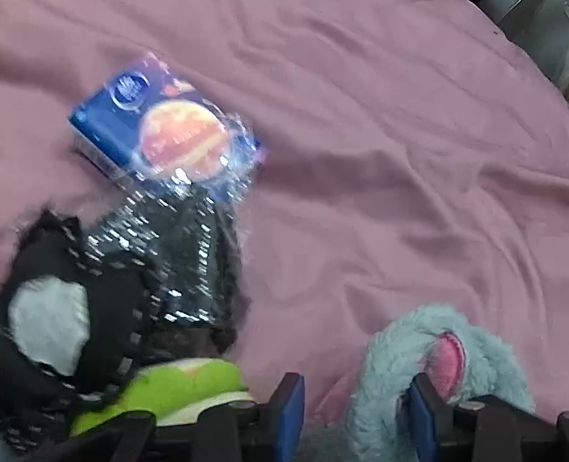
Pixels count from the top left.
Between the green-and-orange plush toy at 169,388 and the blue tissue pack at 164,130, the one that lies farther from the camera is the blue tissue pack.
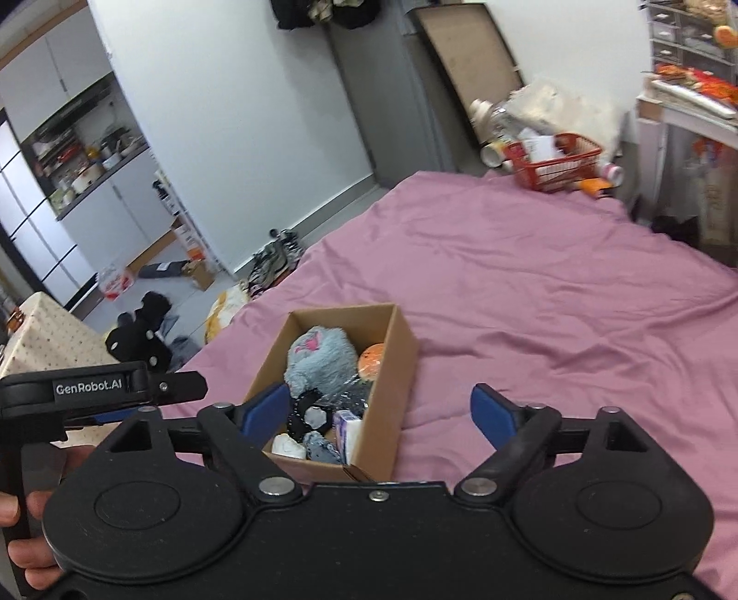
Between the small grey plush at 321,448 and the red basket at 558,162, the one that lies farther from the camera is the red basket.
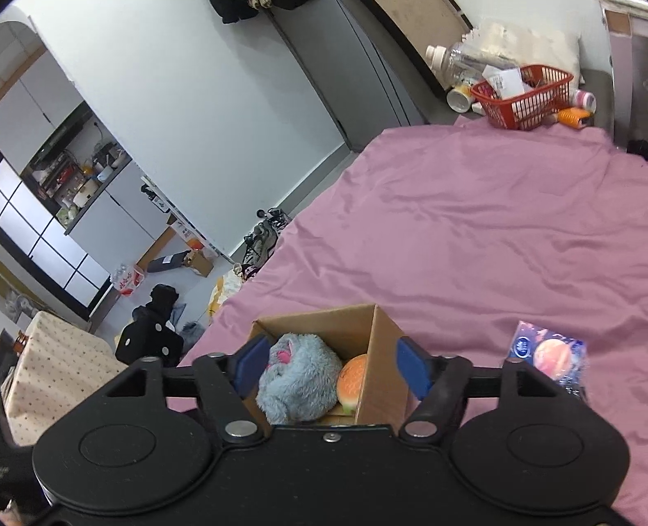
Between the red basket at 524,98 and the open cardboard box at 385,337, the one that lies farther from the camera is the red basket.
